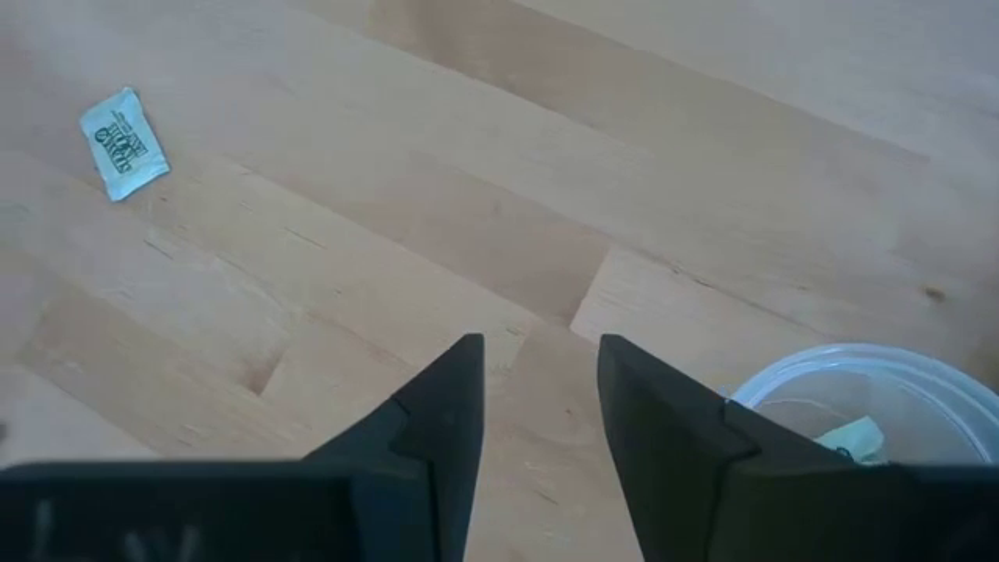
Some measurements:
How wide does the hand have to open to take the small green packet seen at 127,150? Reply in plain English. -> The small green packet seen at 127,150 is roughly 0.035 meters across.
